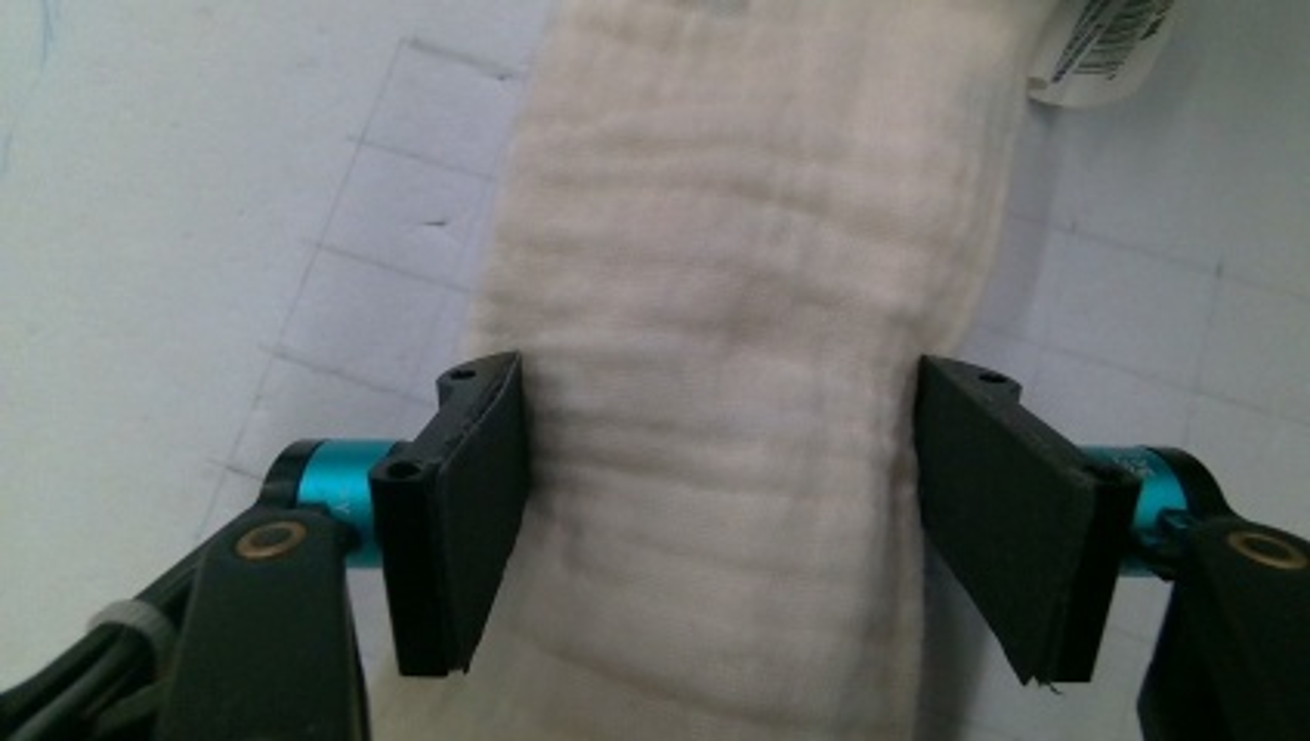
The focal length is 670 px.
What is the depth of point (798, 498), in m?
0.08
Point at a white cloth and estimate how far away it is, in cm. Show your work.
Position in the image: (749, 220)
Opposite edges: (474, 322), (911, 406)
Span in pixels = sqrt((911 - 474)^2 + (406 - 322)^2) = 445 px
Physical span: about 6.1 cm
Depth = focal length * physical span / span in pixels = 670 * 6.1 / 445 = 9.2 cm
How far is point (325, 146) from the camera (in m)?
0.12
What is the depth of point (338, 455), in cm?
7.3
